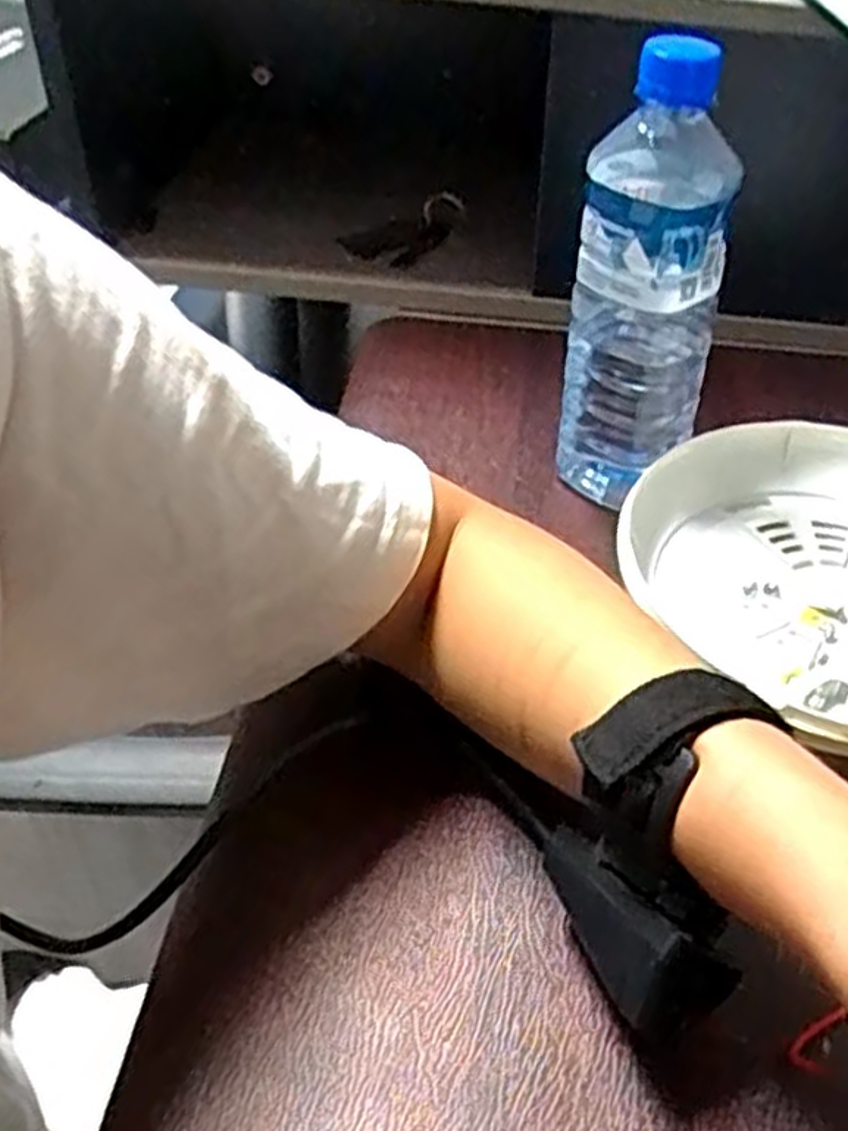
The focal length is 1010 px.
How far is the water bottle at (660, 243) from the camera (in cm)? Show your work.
Opposite edges: (689, 33), (599, 507)
True size ~ 22.8 cm
Apparent size = sqrt((689 - 599)**2 + (507 - 33)**2) = 482 px
Distance = focal length * true size / apparent size = 1010 * 22.8 / 482 = 47.8 cm
